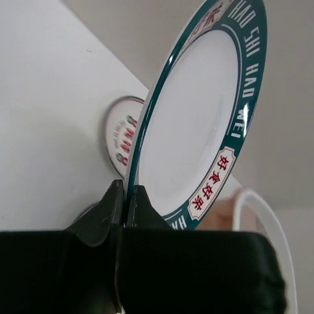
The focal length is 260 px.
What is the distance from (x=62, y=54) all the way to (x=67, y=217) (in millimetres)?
296

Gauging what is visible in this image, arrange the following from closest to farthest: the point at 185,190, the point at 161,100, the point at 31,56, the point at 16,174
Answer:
the point at 161,100 → the point at 185,190 → the point at 16,174 → the point at 31,56

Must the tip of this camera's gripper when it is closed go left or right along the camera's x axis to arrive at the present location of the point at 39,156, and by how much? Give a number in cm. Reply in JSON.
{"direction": "left", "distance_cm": 16.7}

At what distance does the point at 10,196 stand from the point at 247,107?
322 millimetres

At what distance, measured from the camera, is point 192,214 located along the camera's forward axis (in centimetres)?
24.9

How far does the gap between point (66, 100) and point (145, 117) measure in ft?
1.210

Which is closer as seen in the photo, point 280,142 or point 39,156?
point 39,156

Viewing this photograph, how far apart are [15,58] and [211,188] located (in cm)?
36.1

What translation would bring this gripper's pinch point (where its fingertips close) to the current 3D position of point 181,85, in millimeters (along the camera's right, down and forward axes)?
(33, -67, 30)

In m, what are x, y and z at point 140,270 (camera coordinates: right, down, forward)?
(-0.002, 0.014, 0.032)

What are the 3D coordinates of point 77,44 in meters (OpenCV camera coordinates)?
(-0.158, -0.222, 0.498)

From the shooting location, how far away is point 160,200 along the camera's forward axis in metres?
0.208

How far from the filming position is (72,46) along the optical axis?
48.9 centimetres

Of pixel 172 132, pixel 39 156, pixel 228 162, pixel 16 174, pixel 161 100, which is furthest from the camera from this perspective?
pixel 39 156

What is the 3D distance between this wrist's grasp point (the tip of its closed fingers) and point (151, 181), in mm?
43

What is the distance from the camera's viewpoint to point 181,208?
23.7cm

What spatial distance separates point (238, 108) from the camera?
0.846 ft

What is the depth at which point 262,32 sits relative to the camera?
0.205 metres

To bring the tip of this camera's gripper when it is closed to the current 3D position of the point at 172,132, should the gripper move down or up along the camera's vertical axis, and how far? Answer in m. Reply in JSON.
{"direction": "up", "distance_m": 0.036}

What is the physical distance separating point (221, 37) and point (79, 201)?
0.338m

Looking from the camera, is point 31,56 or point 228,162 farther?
point 31,56

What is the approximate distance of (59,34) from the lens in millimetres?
473

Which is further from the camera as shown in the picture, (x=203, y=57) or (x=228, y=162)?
(x=228, y=162)

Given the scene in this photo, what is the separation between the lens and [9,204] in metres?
0.340

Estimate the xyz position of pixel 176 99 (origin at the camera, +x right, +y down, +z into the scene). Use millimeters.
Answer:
(13, -40, 181)

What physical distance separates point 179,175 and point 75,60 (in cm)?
37.5

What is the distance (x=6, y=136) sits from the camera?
0.357 metres
